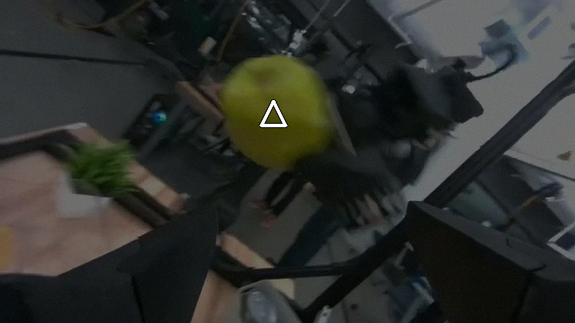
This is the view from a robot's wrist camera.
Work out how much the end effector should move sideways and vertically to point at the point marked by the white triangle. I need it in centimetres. Left 2.0 centimeters and up 2.4 centimeters.
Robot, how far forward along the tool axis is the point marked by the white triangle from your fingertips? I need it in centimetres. About 8.0 centimeters.
